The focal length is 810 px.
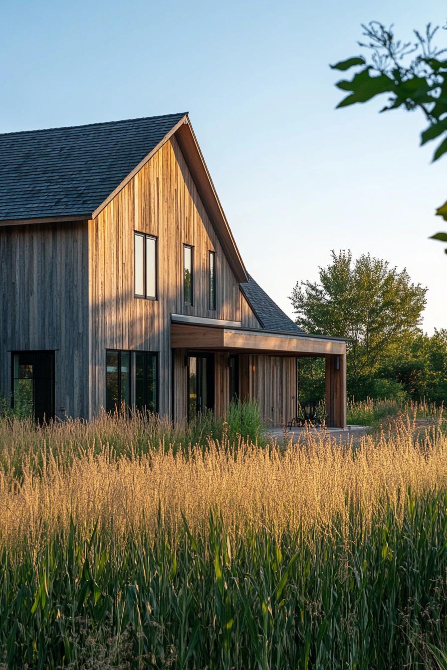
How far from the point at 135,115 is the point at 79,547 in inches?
676

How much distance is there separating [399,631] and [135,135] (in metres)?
15.9

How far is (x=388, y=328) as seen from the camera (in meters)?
39.8

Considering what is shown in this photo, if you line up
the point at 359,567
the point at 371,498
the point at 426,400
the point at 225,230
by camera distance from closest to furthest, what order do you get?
the point at 359,567 < the point at 371,498 < the point at 225,230 < the point at 426,400

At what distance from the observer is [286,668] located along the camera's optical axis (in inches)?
176

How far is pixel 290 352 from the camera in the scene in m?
24.3

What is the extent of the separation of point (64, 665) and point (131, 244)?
14391mm

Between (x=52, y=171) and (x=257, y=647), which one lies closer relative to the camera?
(x=257, y=647)

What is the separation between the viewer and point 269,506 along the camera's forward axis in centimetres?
584

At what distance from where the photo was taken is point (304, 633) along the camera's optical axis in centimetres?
461

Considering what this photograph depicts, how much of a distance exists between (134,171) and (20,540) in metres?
13.5

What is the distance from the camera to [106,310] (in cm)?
1709

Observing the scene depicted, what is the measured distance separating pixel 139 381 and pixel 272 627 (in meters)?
14.2

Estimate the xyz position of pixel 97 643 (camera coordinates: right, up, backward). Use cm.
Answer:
(-69, -169, -442)

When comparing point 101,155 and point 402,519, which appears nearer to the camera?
point 402,519

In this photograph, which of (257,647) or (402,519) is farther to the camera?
(402,519)

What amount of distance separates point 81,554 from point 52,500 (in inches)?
41.1

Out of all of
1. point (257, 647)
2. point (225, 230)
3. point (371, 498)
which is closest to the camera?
point (257, 647)

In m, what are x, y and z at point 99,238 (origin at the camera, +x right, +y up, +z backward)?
(-2.61, 2.04, -16.98)

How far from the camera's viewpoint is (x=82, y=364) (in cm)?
1639

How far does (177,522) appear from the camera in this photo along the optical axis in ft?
18.3

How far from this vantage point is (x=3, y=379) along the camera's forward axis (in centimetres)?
1708

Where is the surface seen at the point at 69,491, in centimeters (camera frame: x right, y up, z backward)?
(-119, -121, -627)
